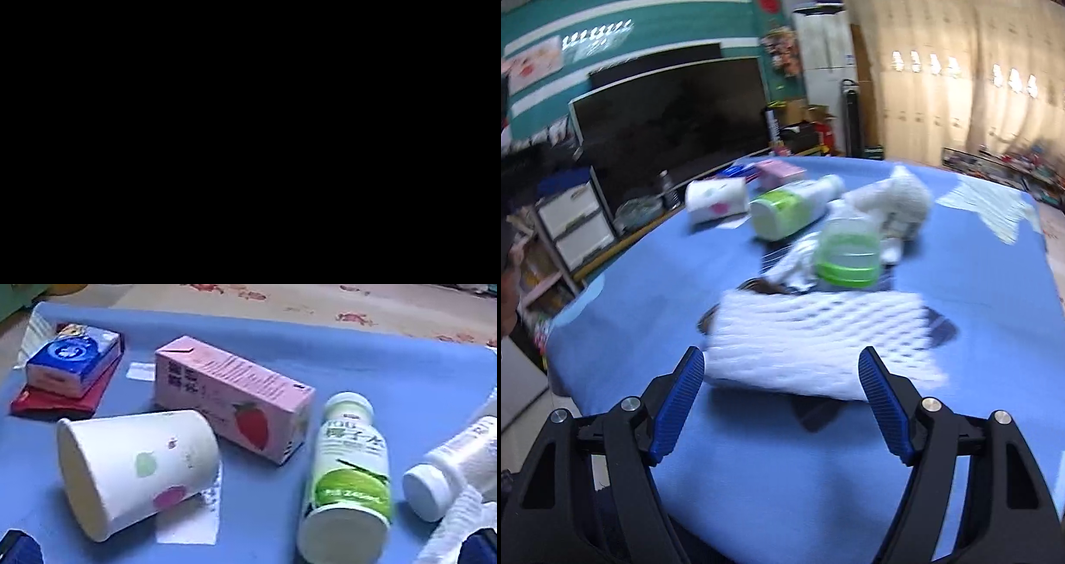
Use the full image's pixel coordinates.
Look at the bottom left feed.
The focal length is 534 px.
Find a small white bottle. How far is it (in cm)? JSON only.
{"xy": [456, 471], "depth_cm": 33.2}
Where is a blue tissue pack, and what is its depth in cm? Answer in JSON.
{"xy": [73, 358], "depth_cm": 41.5}
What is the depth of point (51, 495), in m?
0.33
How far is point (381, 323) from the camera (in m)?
1.96
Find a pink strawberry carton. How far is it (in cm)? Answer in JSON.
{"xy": [232, 395], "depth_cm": 38.2}
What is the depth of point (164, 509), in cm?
31.5
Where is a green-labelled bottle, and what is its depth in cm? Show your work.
Location: (346, 487)
Edges: (310, 476), (390, 491)
Span in pixels = sqrt((390 - 310)^2 + (491 - 476)^2) = 81 px
Actual span: about 4.8 cm
Depth = focal length * actual span / span in pixels = 534 * 4.8 / 81 = 31.6 cm
